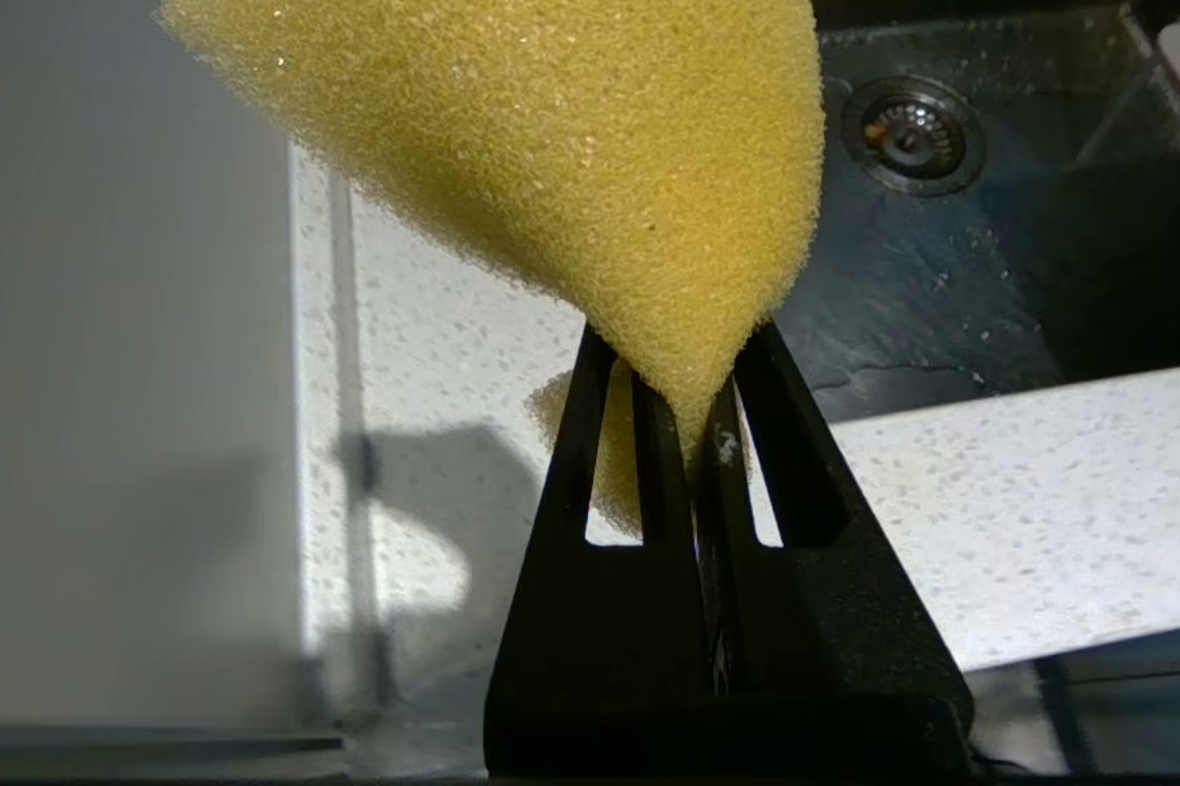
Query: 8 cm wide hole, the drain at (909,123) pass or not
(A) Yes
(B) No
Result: (B) No
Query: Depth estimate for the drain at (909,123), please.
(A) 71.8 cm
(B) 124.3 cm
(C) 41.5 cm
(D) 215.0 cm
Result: (A) 71.8 cm
